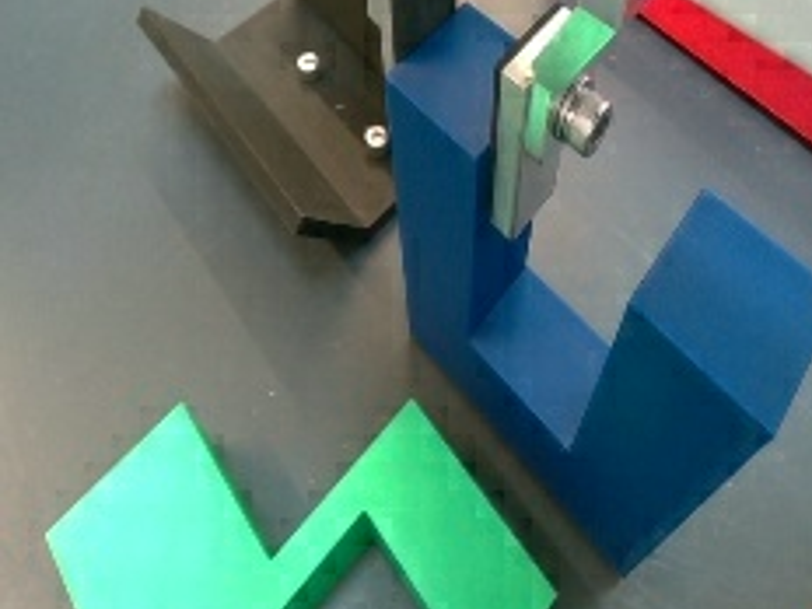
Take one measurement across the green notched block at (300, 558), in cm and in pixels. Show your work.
Real size ~ 13.4 cm
Opposite edges: (57, 558), (526, 558)
Size in the image = 526 - 57 = 469 px
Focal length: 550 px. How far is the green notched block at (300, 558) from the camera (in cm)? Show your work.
Depth = focal length * real size / size in the image = 550 * 13.4 / 469 = 15.7 cm
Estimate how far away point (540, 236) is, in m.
0.237
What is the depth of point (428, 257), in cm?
17.6
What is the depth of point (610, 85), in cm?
27.4
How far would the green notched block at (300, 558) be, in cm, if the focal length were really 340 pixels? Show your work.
Depth = focal length * real size / size in the image = 340 * 13.4 / 469 = 9.7 cm
